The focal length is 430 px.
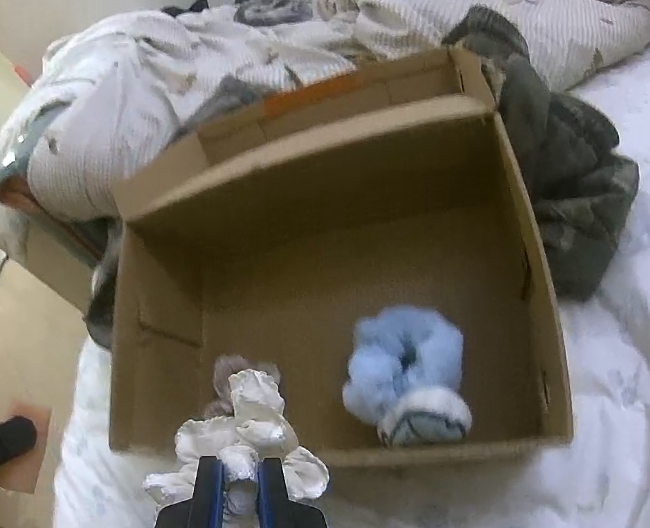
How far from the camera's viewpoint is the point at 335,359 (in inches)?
12.46

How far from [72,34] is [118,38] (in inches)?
22.26

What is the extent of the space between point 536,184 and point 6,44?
198.6 centimetres

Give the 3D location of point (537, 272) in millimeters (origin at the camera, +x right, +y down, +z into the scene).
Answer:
(113, -1, 207)

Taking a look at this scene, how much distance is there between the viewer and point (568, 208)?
27.7cm

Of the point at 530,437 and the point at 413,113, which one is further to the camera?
the point at 413,113

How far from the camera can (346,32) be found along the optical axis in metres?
0.53

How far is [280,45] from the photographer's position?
633mm

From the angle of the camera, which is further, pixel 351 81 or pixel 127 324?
pixel 351 81

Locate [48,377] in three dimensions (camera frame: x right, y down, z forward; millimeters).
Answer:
(-1007, 381, 1283)

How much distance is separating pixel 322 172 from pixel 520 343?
176mm

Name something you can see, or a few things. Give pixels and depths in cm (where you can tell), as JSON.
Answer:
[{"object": "cream satin scrunchie", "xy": [255, 410], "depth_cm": 14.4}, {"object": "open cardboard box", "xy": [545, 299], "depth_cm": 19.8}, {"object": "fluffy light blue scrunchie", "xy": [407, 379], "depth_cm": 25.3}, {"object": "grey-brown scrunchie", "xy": [227, 372]}]

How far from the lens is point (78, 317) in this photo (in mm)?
1443

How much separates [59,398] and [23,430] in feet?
4.30

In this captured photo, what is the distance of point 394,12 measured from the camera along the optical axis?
44.3cm

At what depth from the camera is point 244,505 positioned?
11.2 cm

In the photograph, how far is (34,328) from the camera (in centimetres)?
156.5

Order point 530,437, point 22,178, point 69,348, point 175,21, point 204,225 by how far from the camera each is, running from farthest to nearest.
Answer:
point 69,348, point 175,21, point 22,178, point 204,225, point 530,437
